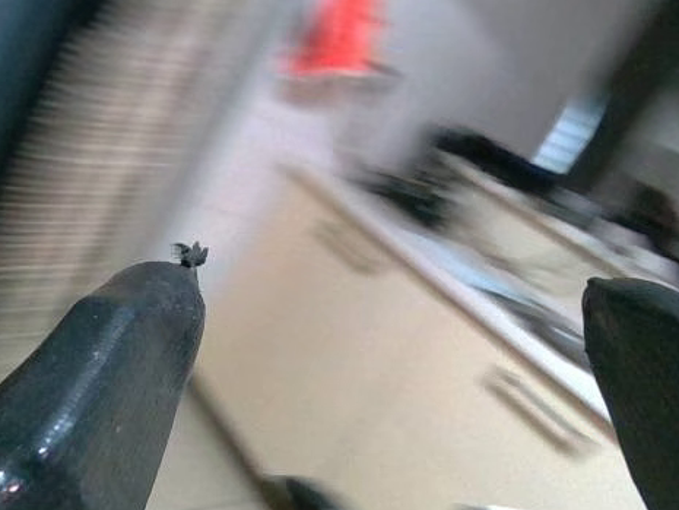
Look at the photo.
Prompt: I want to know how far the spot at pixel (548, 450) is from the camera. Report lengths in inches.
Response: The spot at pixel (548, 450) sits about 36.6 inches away.

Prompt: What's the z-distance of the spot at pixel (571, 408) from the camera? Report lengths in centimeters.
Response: About 91.5 centimeters from the camera.

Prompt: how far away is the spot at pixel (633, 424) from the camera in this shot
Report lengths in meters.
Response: 0.088 meters, roughly.

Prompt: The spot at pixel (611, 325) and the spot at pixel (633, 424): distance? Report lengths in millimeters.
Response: approx 15 millimeters

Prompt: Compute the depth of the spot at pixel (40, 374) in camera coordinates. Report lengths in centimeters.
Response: The camera is 6.4 centimeters from the spot at pixel (40, 374).

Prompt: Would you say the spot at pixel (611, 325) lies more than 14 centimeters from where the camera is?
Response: nope

